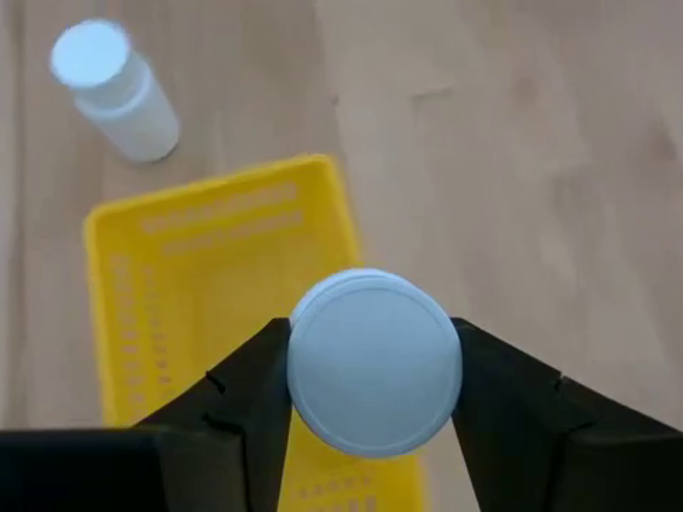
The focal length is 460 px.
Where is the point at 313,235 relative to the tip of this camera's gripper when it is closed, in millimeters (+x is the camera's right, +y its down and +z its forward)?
(-20, -30, 129)

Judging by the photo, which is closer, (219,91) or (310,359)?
(310,359)

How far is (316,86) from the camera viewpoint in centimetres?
27.5

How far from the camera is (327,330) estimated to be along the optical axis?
0.274 ft

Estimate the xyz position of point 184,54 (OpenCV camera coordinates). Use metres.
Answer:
(-0.098, -0.125, 0.280)

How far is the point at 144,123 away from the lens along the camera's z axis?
0.752 ft

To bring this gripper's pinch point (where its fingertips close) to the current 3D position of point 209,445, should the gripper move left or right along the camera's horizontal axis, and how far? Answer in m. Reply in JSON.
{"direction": "left", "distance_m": 0.020}

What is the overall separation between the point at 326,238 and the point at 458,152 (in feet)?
0.316

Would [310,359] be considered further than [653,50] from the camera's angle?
No

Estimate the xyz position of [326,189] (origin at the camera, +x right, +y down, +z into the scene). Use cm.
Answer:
(-0.7, -2.9, 19.9)

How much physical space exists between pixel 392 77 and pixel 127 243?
17.9cm

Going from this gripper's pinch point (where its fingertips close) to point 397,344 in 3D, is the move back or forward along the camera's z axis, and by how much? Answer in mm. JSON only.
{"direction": "back", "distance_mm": 26}

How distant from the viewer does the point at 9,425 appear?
21.8 centimetres

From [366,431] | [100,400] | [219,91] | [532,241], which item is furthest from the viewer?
[219,91]

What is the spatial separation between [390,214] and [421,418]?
179mm

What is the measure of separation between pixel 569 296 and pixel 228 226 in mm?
176

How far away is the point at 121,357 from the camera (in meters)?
0.178

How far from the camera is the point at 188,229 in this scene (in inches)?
8.27

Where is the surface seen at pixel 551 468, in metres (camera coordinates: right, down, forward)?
(0.028, 0.029, 0.063)

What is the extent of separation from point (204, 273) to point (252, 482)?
186 mm

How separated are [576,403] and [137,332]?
0.576ft

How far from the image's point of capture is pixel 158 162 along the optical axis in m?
0.260

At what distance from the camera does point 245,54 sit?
0.281 m

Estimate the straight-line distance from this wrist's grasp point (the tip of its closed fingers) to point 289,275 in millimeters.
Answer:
135

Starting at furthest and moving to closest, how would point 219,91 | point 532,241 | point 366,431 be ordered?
point 219,91 > point 532,241 > point 366,431

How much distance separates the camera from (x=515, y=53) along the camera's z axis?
0.282 meters

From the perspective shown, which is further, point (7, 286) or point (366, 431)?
point (7, 286)
